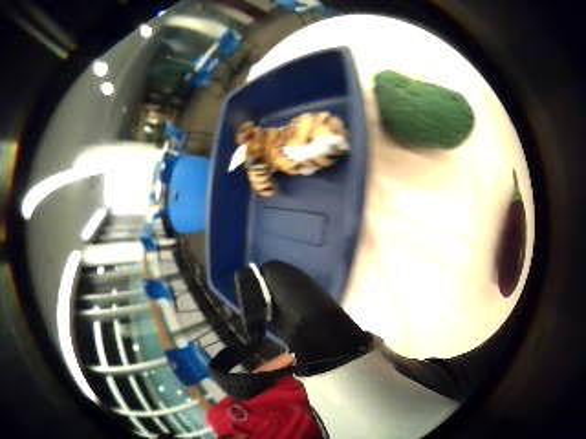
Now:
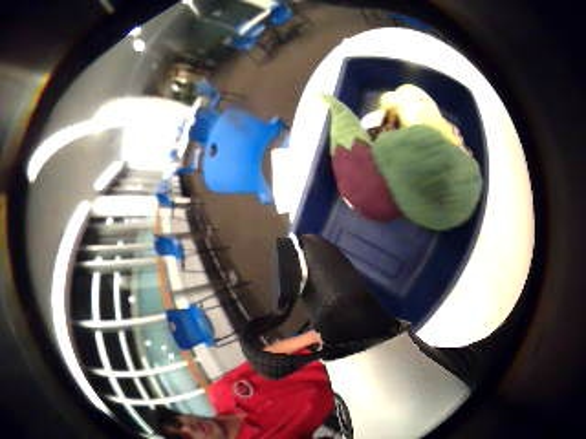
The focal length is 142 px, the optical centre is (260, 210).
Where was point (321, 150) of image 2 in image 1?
[212, 189]
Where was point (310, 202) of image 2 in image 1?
[215, 230]
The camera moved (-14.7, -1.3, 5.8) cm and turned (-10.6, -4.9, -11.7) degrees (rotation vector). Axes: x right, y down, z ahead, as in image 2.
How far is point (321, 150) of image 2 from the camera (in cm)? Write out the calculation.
Same point in image 1: (212, 189)
Lens distortion: too large to triangulate
Depth by eye ≈ 19.6 cm
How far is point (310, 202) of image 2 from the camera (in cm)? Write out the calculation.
Same point in image 1: (215, 230)
Lens distortion: small
Corrected for the turn = (215, 230) rotated by (10.6, 4.9, 11.7) degrees = (228, 196)
Parallax in x = 228 − 310 = -82 px
Pixels from centre = 228 − 260 = -32 px
Depth = (focal length × move right − pixels from centre × move ahead) ÷ parallax = (142 × (-14.7) − (-32) × 5.8) ÷ (-82) = (-2087.4 − (-185.6)) ÷ (-82) = -1901.8 ÷ (-82) = 23.2 cm
